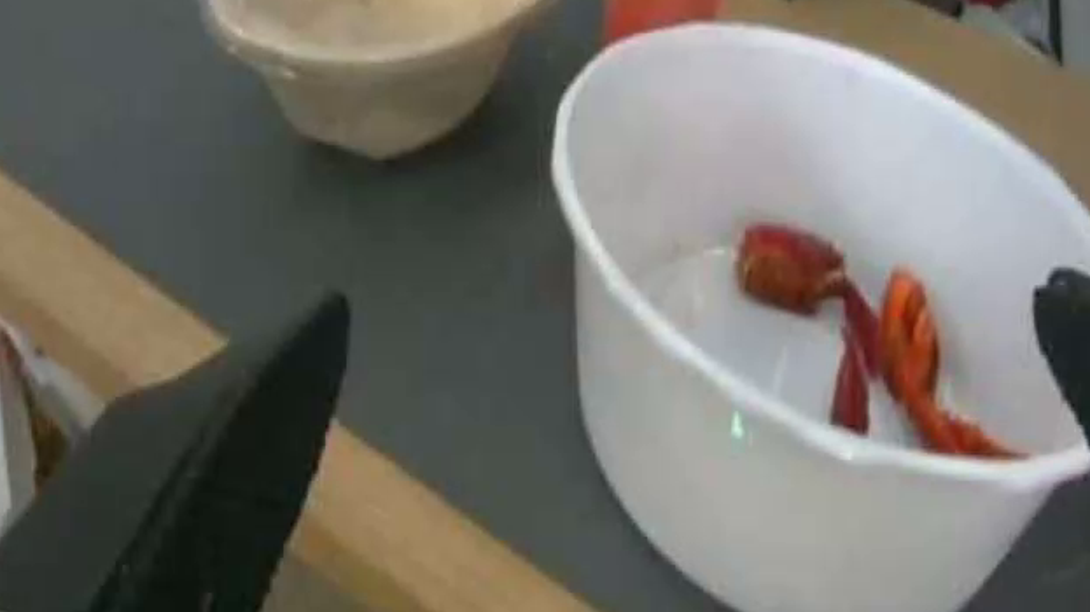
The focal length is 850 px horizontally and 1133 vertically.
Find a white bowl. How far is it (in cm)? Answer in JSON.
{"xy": [709, 130], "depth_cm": 43.4}
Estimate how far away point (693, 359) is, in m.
0.255
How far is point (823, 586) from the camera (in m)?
0.285
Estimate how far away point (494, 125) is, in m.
0.507
